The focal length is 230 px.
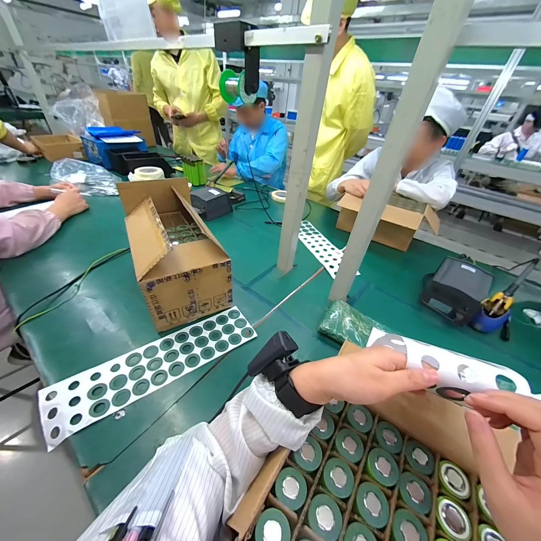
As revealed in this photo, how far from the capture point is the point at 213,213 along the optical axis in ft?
3.408

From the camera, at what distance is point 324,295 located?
0.680 meters

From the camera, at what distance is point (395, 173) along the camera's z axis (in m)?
0.427

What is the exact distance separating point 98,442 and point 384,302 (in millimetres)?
737

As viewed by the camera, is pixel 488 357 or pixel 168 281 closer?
pixel 168 281

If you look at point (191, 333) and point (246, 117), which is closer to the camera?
point (191, 333)

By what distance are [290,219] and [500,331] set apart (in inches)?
26.11

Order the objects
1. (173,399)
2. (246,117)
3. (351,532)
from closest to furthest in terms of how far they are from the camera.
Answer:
(351,532), (173,399), (246,117)

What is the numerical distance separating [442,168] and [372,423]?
3.762ft

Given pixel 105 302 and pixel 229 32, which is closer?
pixel 229 32

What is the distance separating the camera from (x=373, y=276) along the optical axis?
0.788 metres

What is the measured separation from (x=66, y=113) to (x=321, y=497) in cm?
246.4

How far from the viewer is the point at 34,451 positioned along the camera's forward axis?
1017mm

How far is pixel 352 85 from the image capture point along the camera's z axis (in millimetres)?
1097

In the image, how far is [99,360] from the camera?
19.52 inches

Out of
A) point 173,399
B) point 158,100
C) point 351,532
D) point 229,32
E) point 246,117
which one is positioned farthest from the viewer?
point 158,100

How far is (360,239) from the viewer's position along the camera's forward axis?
1.712 feet

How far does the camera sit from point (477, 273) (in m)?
0.686

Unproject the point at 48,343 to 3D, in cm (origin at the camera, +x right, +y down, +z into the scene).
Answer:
(-47.7, 15.7, 49.5)

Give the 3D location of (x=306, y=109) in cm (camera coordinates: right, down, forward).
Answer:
(7.4, -33.5, 48.0)

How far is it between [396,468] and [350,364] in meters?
0.134

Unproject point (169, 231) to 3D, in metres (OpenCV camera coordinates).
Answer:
(-0.277, -0.106, 0.633)

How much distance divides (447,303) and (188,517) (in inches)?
28.77
